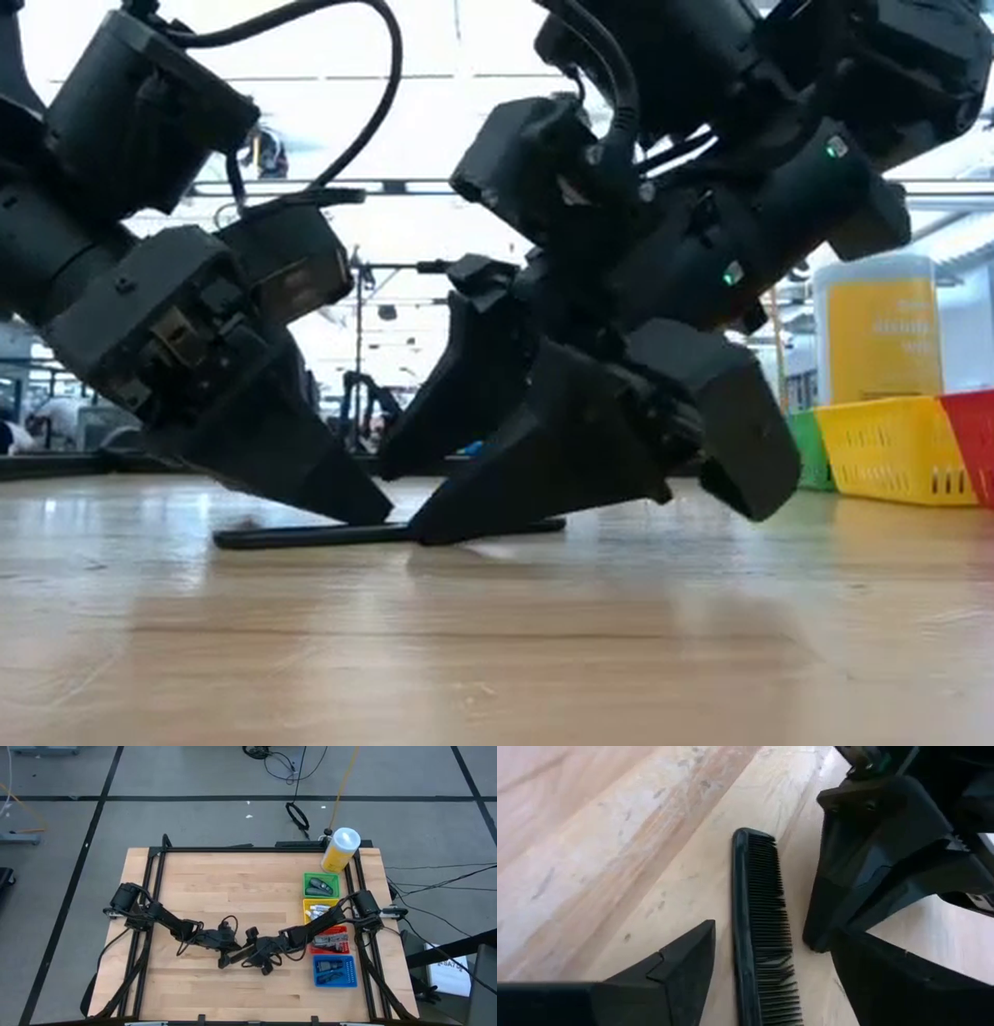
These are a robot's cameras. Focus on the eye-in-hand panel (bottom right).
Q1. How big is the gap between the gripper tips and the black comb seen at <761, 925>? In cm, please. No need to be exact.
A1. 1 centimeter

